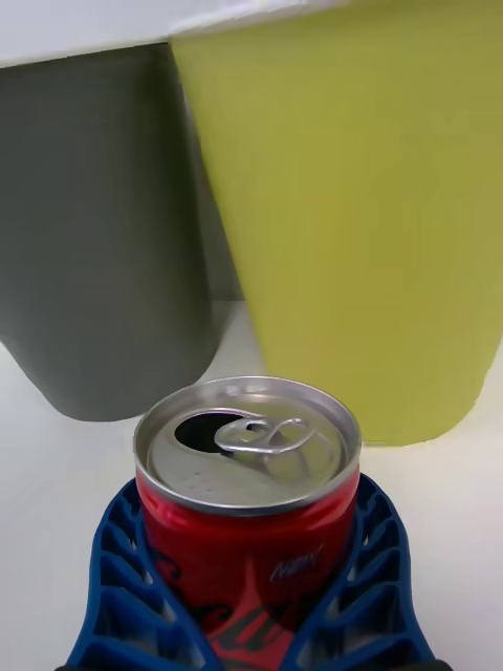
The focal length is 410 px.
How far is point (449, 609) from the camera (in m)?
0.181
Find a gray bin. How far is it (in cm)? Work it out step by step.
Position in the image: (104, 280)
Edges: (70, 57), (118, 418)
Apparent span = √((118 − 70)² + (418 − 57)²) = 364 px
Real span ≈ 22.5 cm
Distance from the camera = focal length × real span / apparent span = 410 × 22.5 / 364 = 25.3 cm
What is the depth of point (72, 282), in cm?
24.1
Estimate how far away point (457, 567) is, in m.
0.194
